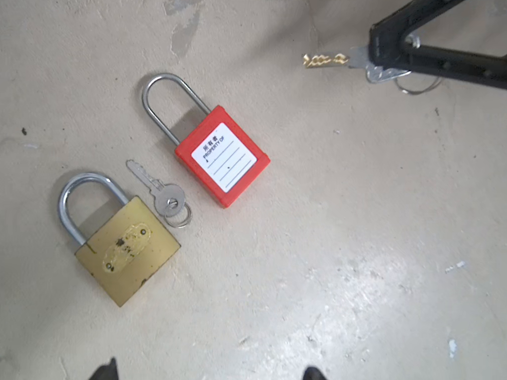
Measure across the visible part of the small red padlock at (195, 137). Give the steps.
Actual span: about 3.8 cm
Opposite edges: (176, 155), (224, 110)
Span in the image = sqrt((224 - 176)^2 + (155 - 110)^2) = 66 px
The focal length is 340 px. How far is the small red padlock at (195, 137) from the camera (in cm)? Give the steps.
Depth = focal length * actual span / span in the image = 340 * 3.8 / 66 = 19.6 cm
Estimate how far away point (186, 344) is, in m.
0.206
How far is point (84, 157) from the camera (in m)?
0.212
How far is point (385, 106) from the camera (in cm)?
23.5
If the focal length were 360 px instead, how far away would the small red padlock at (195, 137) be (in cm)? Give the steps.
Depth = focal length * actual span / span in the image = 360 * 3.8 / 66 = 20.7 cm
